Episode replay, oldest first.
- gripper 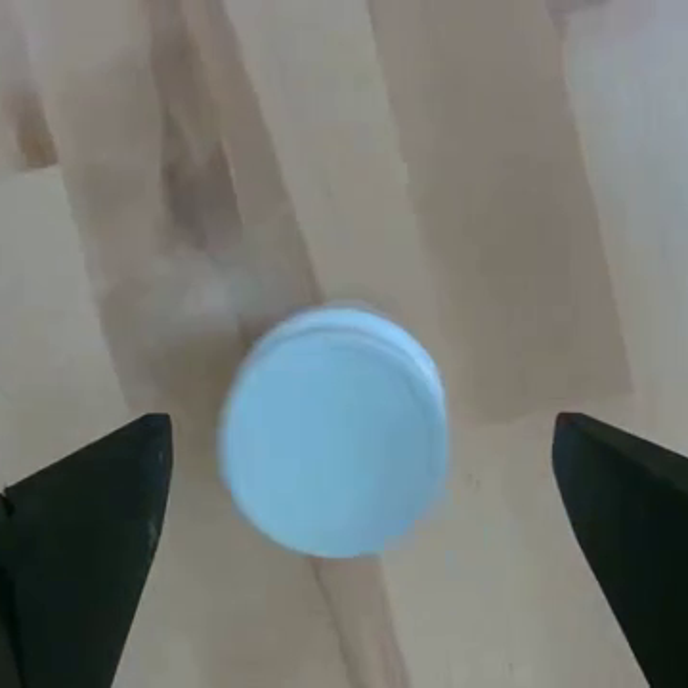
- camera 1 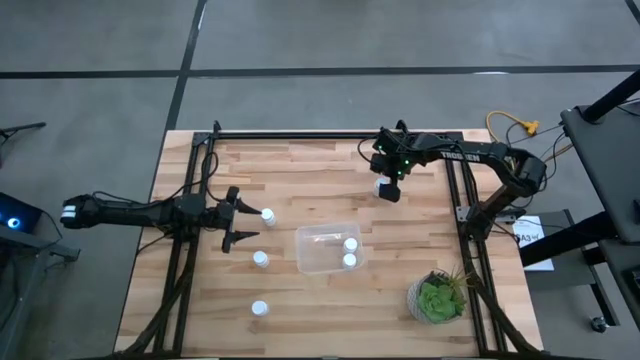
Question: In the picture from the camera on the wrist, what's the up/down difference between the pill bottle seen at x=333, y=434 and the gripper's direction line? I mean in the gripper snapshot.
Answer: Up 1.0 cm

